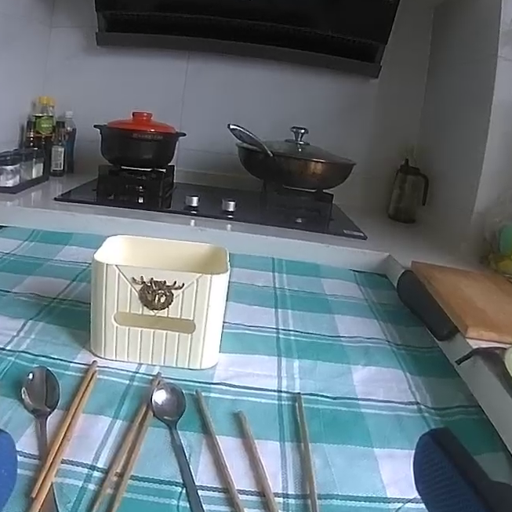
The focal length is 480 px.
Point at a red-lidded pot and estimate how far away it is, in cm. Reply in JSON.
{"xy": [136, 141], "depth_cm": 119.8}
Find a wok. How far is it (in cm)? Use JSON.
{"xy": [288, 162], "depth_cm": 113.5}
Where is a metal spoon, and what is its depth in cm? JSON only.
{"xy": [166, 400], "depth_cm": 49.2}
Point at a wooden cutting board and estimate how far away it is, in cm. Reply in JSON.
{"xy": [484, 304], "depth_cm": 69.6}
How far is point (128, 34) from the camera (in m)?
1.32
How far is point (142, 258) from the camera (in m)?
0.66
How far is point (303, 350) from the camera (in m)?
0.67
